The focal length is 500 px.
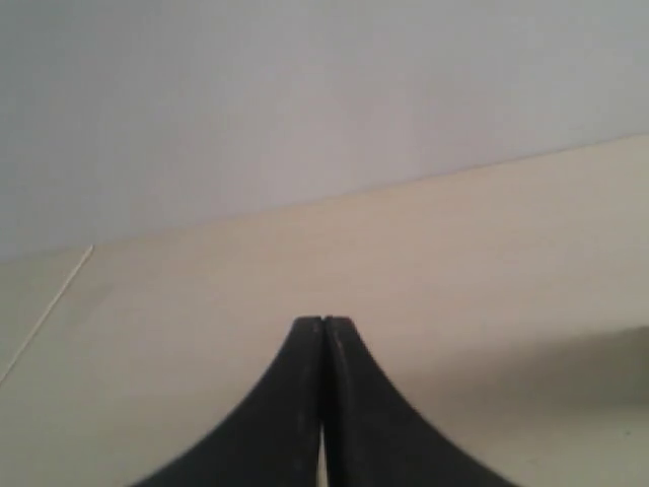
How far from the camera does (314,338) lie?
10.2 centimetres

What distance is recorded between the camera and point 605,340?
1.338 feet

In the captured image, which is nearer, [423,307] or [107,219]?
[423,307]

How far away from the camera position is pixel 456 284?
50.4 cm

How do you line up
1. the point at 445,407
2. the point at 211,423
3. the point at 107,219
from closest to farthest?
1. the point at 445,407
2. the point at 211,423
3. the point at 107,219

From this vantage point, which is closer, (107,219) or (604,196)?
(604,196)

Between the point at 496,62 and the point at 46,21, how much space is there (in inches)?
21.70

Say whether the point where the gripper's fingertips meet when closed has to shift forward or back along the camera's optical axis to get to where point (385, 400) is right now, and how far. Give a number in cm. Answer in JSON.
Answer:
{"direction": "back", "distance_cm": 3.9}

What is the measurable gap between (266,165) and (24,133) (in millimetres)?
316

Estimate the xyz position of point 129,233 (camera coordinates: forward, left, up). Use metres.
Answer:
(0.745, 0.287, -0.019)

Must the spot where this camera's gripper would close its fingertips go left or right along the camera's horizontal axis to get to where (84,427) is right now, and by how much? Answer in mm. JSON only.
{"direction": "left", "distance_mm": 210}

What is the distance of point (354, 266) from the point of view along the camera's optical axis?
569mm

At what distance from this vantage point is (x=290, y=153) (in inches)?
27.20

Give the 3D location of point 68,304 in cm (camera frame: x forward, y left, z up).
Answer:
(62.3, 31.4, -10.4)

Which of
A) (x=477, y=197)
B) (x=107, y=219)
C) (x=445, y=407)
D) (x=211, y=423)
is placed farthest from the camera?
(x=107, y=219)

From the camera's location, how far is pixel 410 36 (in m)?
0.620

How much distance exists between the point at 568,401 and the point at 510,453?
6.3 cm

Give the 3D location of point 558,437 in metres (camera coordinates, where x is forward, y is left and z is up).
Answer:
(0.344, -0.161, -0.148)

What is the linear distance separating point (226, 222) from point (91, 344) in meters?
0.253

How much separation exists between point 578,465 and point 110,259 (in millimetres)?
608

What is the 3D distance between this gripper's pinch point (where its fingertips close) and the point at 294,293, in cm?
43.1

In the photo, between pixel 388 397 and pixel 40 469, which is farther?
pixel 40 469

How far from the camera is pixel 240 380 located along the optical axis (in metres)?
0.450

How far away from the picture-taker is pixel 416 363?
0.426 meters

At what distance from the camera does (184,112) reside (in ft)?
2.146

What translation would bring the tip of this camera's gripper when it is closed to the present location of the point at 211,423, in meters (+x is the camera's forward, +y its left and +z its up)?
(0.296, 0.094, -0.136)

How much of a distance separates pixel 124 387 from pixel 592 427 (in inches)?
15.51
